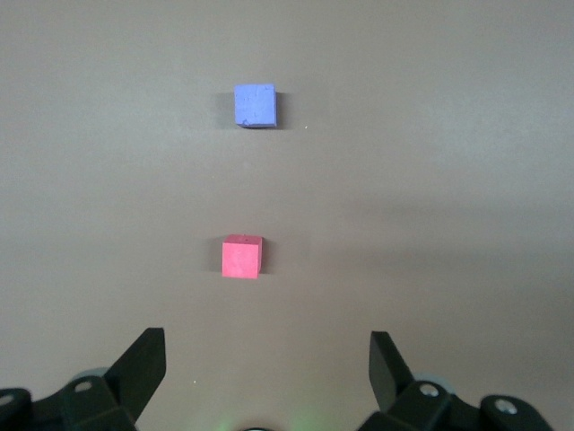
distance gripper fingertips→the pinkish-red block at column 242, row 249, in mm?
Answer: I'd put it at 413 mm.
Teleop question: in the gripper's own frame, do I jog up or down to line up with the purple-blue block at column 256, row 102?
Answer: Move the gripper up.
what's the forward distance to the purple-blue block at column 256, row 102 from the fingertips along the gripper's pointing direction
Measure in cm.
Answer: Still 38.7 cm.
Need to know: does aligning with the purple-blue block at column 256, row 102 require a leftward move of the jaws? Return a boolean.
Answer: True
